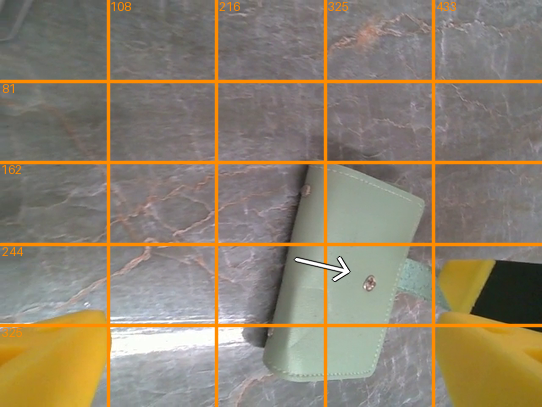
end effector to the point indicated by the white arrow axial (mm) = 68
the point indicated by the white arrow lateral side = right
